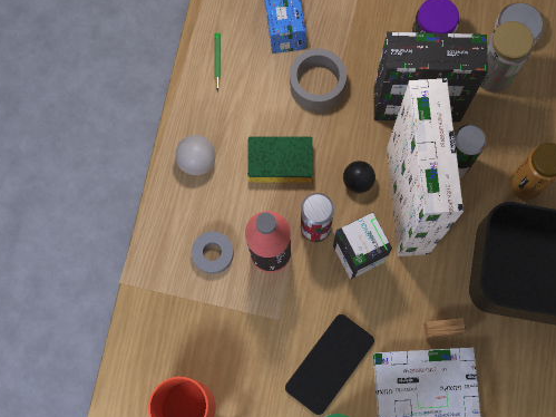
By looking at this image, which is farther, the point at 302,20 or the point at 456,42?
the point at 302,20

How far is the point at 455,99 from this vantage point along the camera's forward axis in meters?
1.31

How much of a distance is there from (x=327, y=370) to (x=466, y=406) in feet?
0.77

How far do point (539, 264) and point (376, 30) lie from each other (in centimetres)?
52.4

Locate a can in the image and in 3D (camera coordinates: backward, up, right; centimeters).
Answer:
(468, 146), at (-125.5, 10.1, 31.0)

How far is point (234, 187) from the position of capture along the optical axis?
138.5 centimetres

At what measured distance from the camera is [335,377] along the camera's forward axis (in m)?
1.29

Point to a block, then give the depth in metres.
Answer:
(445, 328), 1.279 metres

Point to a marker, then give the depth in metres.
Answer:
(217, 59), 1.437 metres

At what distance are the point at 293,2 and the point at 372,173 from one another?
337 mm

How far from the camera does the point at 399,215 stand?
1.29 metres

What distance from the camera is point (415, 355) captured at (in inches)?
50.15

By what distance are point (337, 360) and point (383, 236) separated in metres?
0.23

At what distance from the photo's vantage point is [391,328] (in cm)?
131.4

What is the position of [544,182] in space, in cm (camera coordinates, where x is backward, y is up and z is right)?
(-126.0, 4.3, 43.7)

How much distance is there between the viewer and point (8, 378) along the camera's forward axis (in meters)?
2.00

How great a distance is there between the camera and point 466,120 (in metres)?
1.41

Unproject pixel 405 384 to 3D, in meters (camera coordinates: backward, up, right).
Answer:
(-1.262, -0.288, 0.208)
